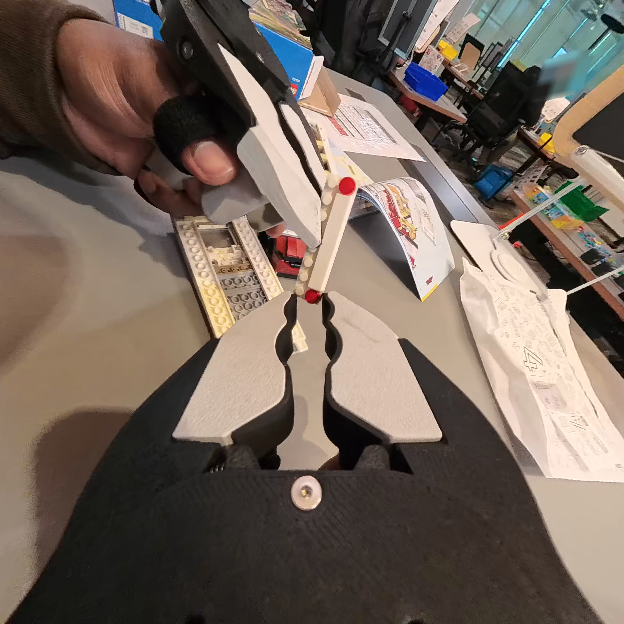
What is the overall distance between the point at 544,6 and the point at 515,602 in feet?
26.399

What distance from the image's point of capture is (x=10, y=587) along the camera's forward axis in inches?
4.13

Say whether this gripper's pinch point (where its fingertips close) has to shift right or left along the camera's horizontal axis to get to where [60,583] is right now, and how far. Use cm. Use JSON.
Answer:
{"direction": "left", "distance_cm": 4.0}

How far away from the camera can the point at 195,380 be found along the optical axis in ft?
0.257

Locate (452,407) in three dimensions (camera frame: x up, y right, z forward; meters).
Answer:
(-0.026, 0.038, 0.071)

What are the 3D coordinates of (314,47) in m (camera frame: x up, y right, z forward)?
(2.036, 0.019, 2.013)

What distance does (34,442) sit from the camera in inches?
5.06

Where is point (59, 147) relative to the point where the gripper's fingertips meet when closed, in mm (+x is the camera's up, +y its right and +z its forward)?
(97, -161, 23)

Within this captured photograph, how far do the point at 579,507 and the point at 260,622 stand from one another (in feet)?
1.178

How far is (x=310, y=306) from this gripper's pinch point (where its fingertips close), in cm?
9.8

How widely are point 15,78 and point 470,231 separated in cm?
55.6

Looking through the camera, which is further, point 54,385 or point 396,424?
point 54,385

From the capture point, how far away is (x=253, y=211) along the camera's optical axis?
0.573 feet

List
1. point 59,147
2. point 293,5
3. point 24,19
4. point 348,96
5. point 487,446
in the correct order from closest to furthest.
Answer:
point 487,446, point 24,19, point 59,147, point 348,96, point 293,5

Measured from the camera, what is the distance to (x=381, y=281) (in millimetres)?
303

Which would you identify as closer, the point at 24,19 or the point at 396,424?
the point at 396,424

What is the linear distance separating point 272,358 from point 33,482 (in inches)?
5.39

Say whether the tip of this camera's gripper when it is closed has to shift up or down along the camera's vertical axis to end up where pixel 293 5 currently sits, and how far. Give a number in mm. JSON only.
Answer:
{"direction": "up", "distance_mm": 2947}

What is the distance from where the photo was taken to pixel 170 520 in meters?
0.046

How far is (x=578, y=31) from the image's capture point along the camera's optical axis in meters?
4.470

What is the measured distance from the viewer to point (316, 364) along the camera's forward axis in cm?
21.3

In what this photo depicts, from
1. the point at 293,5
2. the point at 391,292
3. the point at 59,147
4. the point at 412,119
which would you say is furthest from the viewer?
the point at 412,119

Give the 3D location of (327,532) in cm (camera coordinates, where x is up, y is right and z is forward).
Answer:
(-3.8, 0.3, 4.5)

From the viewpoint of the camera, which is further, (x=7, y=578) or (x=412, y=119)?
(x=412, y=119)

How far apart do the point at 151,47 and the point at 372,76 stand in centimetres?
226.2

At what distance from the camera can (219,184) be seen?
0.126 m

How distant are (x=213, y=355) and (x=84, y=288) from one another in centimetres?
14.9
